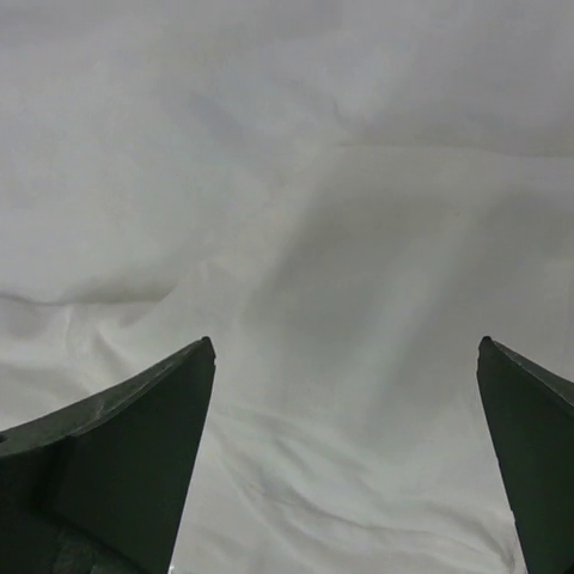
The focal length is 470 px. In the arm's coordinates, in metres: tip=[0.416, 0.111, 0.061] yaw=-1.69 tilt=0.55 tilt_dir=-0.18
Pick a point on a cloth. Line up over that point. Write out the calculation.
Cloth: at (343, 190)
Where the gripper would land: (341, 305)
Offset right in the picture ≈ 0.001 m
Offset up in the picture ≈ 0.047 m
Picture right, in the arm's axes = (cos(yaw), sin(yaw)) = (cos(-1.69), sin(-1.69)) = (-0.119, -0.993)
Picture up, in the arm's axes = (-sin(yaw), cos(yaw)) = (0.993, -0.119)
Move = offset right * picture right + offset up * picture up = 0.001 * (-0.119, -0.993) + 0.047 * (0.993, -0.119) = (0.047, -0.007) m
Target = tip + move = (0.416, 0.111) + (0.047, -0.007) = (0.463, 0.104) m
Distance to move = sqrt(0.047^2 + (-0.007)^2) = 0.048 m
Lined up to begin with (within 0.02 m)? 0.048 >= 0.02, so no
